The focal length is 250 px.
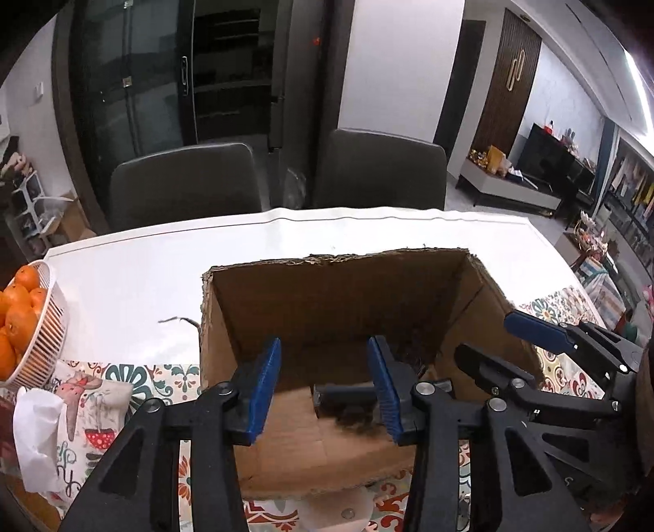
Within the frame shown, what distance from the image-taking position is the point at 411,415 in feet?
0.222

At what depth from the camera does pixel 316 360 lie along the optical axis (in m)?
0.272

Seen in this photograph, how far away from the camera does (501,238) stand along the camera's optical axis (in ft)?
1.699

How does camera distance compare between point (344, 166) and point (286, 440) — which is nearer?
point (286, 440)

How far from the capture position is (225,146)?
0.440 meters

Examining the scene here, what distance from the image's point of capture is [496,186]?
1980mm

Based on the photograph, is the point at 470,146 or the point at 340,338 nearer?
the point at 340,338

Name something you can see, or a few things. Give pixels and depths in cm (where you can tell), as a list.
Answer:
- crumpled tissue [34, 438]
- open cardboard box [327, 294]: 21.1 cm

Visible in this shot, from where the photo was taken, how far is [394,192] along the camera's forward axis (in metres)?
0.660

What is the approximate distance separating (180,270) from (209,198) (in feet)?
0.653

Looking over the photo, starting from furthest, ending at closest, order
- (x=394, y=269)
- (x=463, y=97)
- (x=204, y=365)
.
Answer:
(x=463, y=97) > (x=394, y=269) > (x=204, y=365)

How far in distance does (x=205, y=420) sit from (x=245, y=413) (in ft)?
0.046

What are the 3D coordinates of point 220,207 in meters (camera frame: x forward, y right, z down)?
(0.489, -0.220, -0.151)

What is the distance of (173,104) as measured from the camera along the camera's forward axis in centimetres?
86.4

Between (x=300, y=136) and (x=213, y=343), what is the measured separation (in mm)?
1445

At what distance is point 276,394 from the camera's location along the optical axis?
0.796 feet

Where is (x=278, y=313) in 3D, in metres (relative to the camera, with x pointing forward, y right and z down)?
(0.216, -0.039, 0.030)

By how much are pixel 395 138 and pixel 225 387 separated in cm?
71.2
